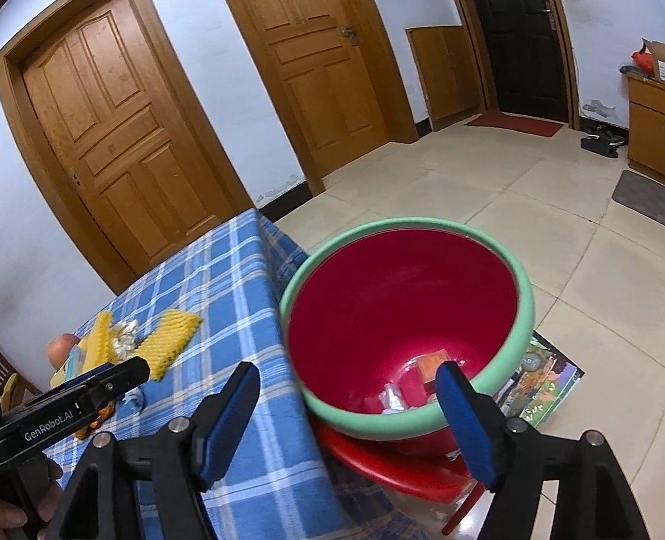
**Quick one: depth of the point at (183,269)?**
I'd estimate 41.9 centimeters.

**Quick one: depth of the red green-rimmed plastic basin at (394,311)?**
I'd estimate 41.0 centimeters.

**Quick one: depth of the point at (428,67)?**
I'd estimate 183.2 centimeters.

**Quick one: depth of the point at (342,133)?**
I'd estimate 200.5 centimeters.

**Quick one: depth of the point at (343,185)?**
I'd estimate 184.7 centimeters.

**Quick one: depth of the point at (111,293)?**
I'd estimate 137.0 centimeters.

